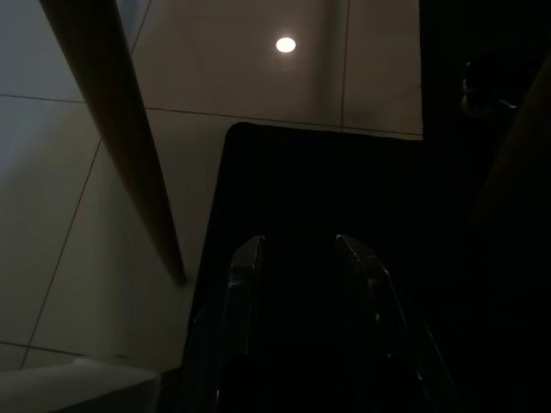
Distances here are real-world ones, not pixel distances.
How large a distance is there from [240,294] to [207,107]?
35.11 inches

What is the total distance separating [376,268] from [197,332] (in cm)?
4.5

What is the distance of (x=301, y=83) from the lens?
92.4 centimetres

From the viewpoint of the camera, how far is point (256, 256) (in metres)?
0.09

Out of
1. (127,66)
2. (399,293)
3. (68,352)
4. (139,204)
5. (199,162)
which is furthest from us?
(199,162)

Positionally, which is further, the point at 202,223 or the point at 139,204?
the point at 202,223

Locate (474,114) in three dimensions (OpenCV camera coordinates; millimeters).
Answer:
(486, -223, 852)

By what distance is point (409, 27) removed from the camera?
0.99 metres

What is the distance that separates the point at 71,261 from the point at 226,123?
48.0cm

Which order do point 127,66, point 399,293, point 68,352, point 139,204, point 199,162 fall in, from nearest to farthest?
point 399,293 → point 127,66 → point 139,204 → point 68,352 → point 199,162

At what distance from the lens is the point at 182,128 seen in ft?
2.92

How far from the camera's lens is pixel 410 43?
3.158 feet

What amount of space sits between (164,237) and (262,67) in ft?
1.99

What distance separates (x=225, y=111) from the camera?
90.1cm

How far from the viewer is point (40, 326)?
0.70 m

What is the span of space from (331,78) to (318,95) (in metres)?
0.07

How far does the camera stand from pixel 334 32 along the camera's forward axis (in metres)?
0.98

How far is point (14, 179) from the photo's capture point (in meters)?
0.83

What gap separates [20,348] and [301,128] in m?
0.77

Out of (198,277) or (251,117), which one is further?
(251,117)

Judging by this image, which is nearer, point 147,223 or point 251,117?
point 147,223

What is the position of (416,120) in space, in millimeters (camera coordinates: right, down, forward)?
(347, -211, 864)

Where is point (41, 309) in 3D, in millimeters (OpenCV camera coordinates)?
(-488, 216, 720)
